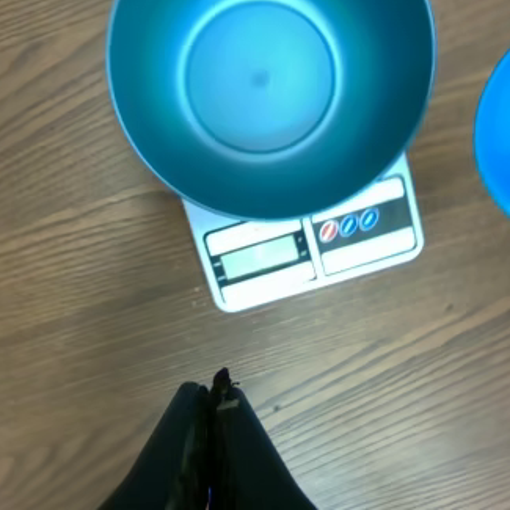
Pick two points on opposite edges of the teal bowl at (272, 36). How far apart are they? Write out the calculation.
Physical size ≈ 16.4 cm
Opposite edges: (110, 82), (432, 82)
Size in the image = 432 - 110 = 322 px
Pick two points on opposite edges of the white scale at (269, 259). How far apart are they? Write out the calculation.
Physical size ≈ 15.2 cm
Opposite edges: (201, 259), (417, 212)
Size in the image = √((417 - 201)² + (259 - 212)²) = 221 px
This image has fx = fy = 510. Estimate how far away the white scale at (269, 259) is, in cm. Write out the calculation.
Distance from the camera = focal length × physical size / size in the image = 510 × 15.2 / 221 = 35.1 cm
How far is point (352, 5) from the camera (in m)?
0.296
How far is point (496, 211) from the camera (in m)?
0.367
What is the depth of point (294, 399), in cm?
38.4
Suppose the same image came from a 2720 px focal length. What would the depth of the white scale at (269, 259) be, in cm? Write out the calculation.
Distance from the camera = focal length × physical size / size in the image = 2720 × 15.2 / 221 = 187.1 cm
